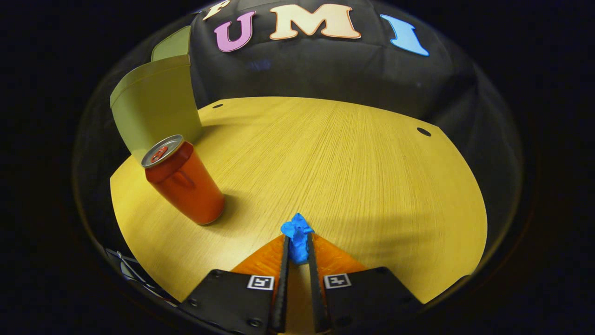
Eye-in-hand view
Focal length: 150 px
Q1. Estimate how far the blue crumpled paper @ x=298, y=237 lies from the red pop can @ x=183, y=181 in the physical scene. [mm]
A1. 135

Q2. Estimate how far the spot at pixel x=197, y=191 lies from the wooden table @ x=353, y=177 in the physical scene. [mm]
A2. 224

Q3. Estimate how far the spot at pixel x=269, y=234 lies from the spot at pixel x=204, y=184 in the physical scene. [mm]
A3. 103

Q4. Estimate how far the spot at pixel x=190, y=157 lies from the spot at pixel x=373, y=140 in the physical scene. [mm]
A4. 355

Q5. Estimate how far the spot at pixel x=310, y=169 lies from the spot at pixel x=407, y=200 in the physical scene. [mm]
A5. 176

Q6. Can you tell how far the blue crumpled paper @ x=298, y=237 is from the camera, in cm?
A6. 13.6

